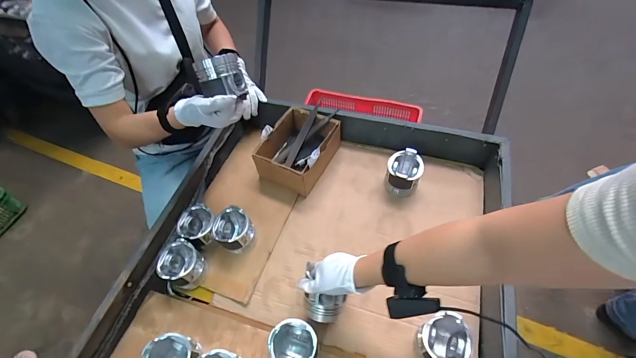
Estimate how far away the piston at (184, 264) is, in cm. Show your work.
Endpoints: (163, 249), (202, 280)
Real size ≈ 11.1 cm
Apparent size = sqrt((202 - 163)^2 + (280 - 249)^2) = 50 px
Focal length ≈ 310 px
Distance = focal length * real size / apparent size = 310 * 11.1 / 50 = 68.8 cm
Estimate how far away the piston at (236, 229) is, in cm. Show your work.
Endpoints: (219, 212), (249, 247)
Real size ≈ 10.4 cm
Apparent size = sqrt((249 - 219)^2 + (247 - 212)^2) = 46 px
Distance = focal length * real size / apparent size = 310 * 10.4 / 46 = 70.1 cm
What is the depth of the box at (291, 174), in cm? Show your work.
Endpoints: (336, 119), (290, 190)
Real size ≈ 22.3 cm
Apparent size = sqrt((336 - 290)^2 + (190 - 119)^2) = 85 px
Distance = focal length * real size / apparent size = 310 * 22.3 / 85 = 81.3 cm
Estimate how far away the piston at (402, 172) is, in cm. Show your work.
Endpoints: (406, 147), (406, 196)
Real size ≈ 12.2 cm
Apparent size = 196 - 147 = 49 px
Distance = focal length * real size / apparent size = 310 * 12.2 / 49 = 77.2 cm
